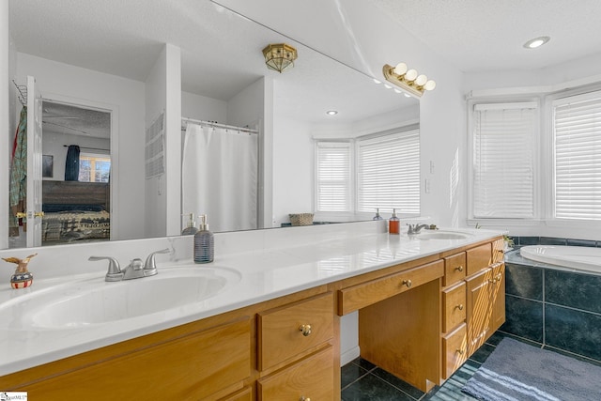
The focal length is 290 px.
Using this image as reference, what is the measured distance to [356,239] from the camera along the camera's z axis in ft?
5.97

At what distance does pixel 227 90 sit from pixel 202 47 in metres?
0.20

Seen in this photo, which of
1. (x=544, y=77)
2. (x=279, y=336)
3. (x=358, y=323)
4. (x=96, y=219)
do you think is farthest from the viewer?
(x=544, y=77)

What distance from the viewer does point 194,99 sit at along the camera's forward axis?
125cm

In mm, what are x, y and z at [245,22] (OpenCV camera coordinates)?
(-264, -858, 1386)

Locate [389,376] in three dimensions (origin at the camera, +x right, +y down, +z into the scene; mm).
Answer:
(545, 1078, 1769)

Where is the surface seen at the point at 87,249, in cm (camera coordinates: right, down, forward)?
(-73, 17, 98)

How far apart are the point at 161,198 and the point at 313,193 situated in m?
0.83

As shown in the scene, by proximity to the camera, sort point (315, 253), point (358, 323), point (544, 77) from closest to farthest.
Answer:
point (315, 253)
point (358, 323)
point (544, 77)

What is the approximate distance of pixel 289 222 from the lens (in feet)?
5.20

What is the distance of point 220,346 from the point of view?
708mm

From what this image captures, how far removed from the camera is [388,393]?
1612 millimetres

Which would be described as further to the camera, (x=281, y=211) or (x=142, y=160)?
(x=281, y=211)

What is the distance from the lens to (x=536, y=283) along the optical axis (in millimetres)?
2104

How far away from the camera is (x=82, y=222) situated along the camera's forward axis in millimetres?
983

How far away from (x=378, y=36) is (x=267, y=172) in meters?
1.43

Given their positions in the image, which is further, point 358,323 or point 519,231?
point 519,231

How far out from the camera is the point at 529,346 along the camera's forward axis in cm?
206

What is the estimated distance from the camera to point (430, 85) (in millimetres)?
2424

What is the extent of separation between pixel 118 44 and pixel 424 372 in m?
2.12

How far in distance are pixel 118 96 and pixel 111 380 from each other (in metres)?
0.93

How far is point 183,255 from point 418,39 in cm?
252

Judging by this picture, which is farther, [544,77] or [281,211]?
[544,77]
